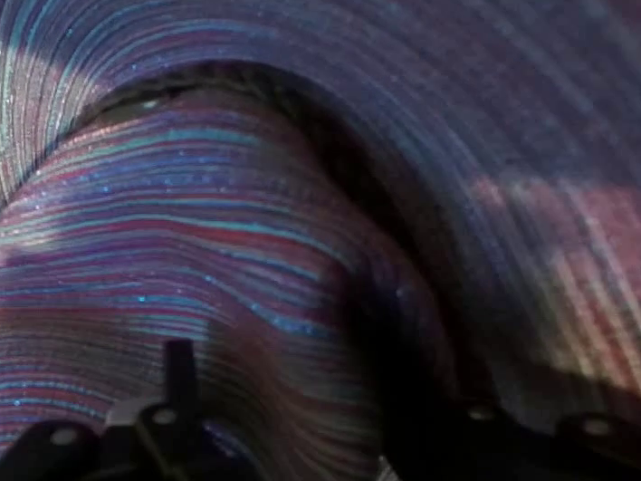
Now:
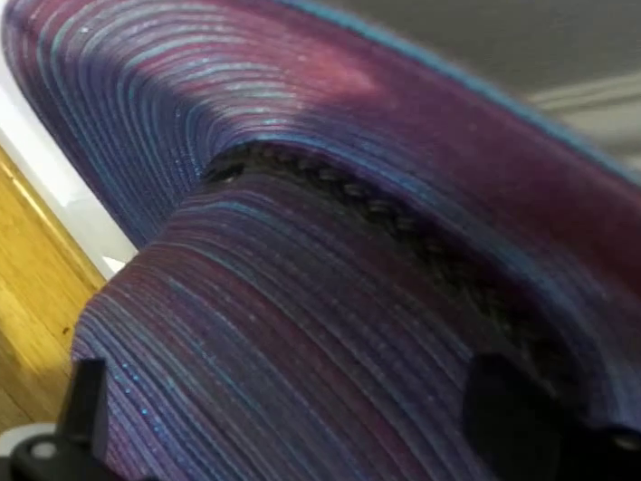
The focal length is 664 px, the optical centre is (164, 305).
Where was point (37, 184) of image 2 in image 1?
out of view
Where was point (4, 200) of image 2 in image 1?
out of view
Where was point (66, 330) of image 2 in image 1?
out of view
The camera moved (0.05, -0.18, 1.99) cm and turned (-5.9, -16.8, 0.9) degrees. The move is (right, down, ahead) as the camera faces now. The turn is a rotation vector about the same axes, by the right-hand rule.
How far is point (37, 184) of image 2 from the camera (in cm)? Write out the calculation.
Match in image 1: out of view, so can't triangulate
Estimated depth ≈ 122.9 cm
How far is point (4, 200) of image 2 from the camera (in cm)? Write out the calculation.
Match in image 1: out of view, so can't triangulate
Estimated depth ≈ 129.3 cm
